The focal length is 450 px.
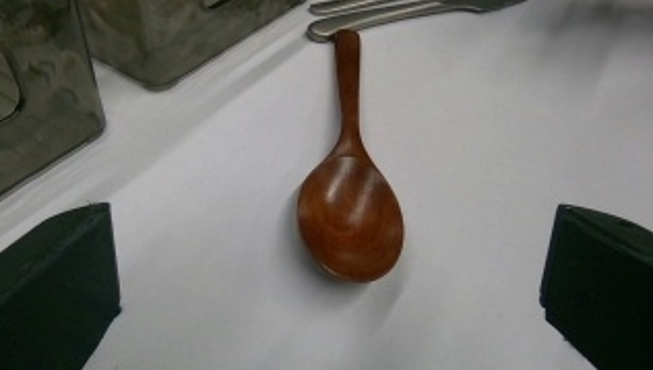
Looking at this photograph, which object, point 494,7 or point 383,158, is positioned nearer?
point 383,158

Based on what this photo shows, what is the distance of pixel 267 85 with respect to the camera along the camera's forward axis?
24.5 centimetres

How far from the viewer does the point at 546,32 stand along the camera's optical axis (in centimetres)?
33.1

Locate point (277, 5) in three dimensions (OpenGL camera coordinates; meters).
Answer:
(-0.031, 0.114, -0.284)

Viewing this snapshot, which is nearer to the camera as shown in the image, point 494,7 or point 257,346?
point 257,346

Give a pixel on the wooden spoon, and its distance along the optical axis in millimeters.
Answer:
(348, 203), 172 millimeters

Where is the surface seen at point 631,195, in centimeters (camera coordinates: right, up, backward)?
(14.4, -0.5, -22.5)

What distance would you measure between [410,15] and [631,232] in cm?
27.1

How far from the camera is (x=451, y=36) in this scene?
0.310 m

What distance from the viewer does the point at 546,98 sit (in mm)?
273

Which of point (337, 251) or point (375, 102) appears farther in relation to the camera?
point (375, 102)

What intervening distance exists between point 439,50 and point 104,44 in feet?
0.656

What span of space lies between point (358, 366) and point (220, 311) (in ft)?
0.165

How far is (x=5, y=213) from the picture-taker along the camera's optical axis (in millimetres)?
166

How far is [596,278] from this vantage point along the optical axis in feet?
0.258

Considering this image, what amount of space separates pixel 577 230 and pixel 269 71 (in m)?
0.202

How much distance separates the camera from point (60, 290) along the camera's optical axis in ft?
0.208

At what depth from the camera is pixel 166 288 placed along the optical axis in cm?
15.6
